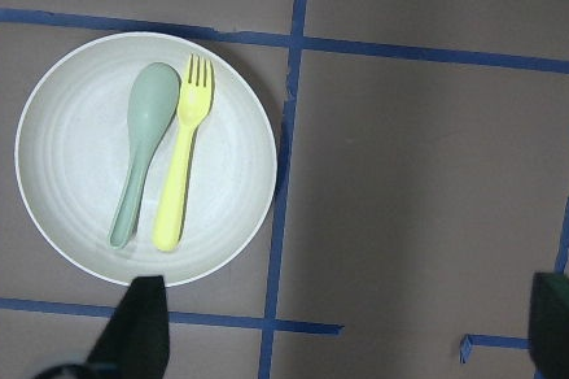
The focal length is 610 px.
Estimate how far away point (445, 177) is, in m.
0.493
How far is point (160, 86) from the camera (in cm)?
47.4
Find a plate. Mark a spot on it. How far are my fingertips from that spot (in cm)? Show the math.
Where the fingertips would meet: at (347, 290), depth ≈ 15.9 cm
Plate: at (71, 158), depth ≈ 48.7 cm
Forward = object depth - fingertip depth = 48.7 - 15.9 = 32.8 cm
Right of the fingertips ≈ -19.7 cm
Down from the fingertips ≈ -2.6 cm
Straight-line distance = sqrt(forward^2 + right^2 + down^2) = sqrt(32.8^2 + (-19.7)^2 + (-2.6)^2) = 38.3 cm
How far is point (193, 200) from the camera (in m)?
0.494
